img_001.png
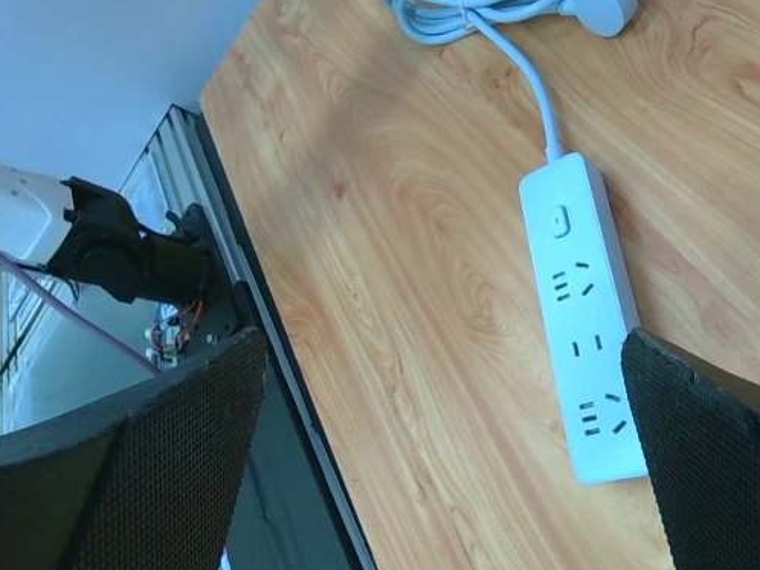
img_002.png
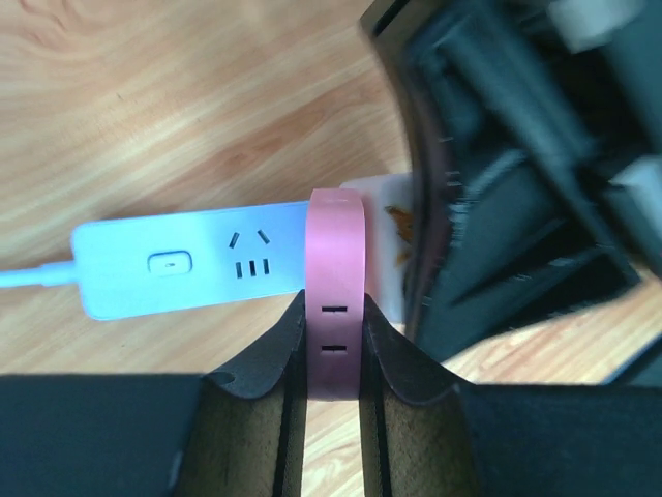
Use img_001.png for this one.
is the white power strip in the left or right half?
right
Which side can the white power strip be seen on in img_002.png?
left
